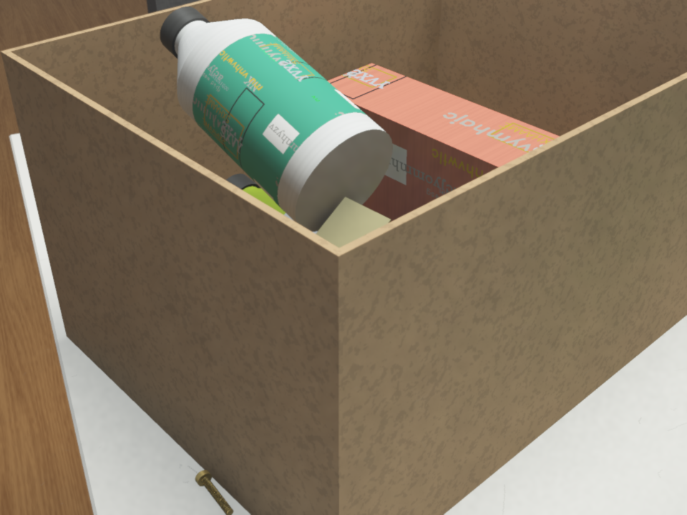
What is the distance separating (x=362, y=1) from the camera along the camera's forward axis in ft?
2.285

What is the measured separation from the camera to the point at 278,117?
44.6cm

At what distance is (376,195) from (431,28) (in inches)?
8.69

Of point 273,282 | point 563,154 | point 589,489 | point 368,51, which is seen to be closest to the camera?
point 273,282

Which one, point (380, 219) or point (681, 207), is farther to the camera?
point (681, 207)

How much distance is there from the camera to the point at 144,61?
0.580 meters

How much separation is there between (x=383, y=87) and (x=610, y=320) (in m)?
0.229

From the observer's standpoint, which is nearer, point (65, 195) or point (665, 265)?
point (65, 195)

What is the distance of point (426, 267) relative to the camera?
0.377 m

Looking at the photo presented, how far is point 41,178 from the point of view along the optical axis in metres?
0.546

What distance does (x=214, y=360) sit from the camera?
1.493ft

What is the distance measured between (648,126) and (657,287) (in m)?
0.155

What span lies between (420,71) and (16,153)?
0.424m

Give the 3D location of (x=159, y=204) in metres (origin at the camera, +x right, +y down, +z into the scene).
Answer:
(-0.093, -0.027, 0.431)

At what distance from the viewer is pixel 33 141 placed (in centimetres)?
53.1

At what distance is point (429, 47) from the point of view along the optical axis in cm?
77.8

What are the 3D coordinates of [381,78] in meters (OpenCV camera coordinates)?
(0.028, -0.133, 0.637)
